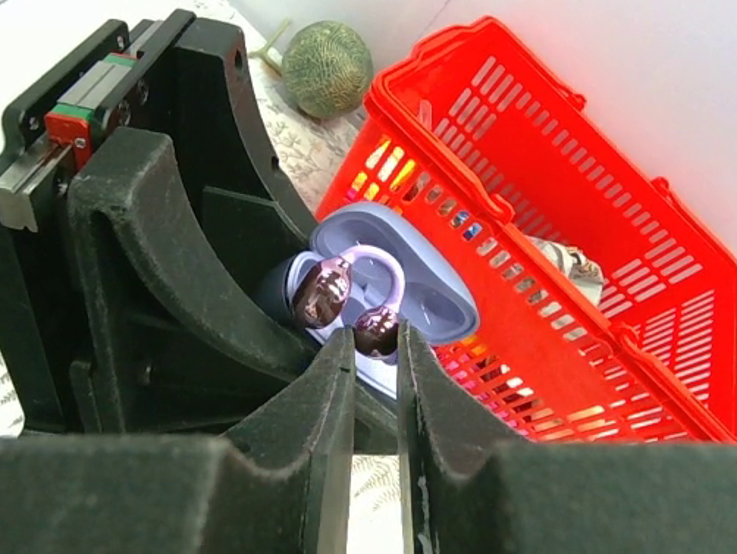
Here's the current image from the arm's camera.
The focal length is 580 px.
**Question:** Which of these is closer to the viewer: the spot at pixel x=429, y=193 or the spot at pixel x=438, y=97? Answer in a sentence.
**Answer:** The nearer to the camera, of the spot at pixel x=429, y=193 and the spot at pixel x=438, y=97, is the spot at pixel x=429, y=193.

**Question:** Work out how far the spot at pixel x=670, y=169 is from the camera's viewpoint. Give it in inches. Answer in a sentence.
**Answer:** The distance between the lens and the spot at pixel x=670, y=169 is 27.1 in.

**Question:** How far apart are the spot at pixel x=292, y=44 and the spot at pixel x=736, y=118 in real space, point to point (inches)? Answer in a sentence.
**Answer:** In the real scene, the spot at pixel x=292, y=44 and the spot at pixel x=736, y=118 are separated by 20.8 in, point to point.

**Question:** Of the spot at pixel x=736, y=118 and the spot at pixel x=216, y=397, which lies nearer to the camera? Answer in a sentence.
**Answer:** When the spot at pixel x=736, y=118 and the spot at pixel x=216, y=397 are compared by distance to the camera, the closer is the spot at pixel x=216, y=397.

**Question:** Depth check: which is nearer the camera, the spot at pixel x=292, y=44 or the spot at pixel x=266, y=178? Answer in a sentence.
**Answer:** Comparing the spot at pixel x=292, y=44 and the spot at pixel x=266, y=178, the smaller distance from the camera belongs to the spot at pixel x=266, y=178.

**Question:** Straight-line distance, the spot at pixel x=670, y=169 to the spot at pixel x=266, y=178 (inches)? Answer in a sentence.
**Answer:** The distance from the spot at pixel x=670, y=169 to the spot at pixel x=266, y=178 is 26.4 in.

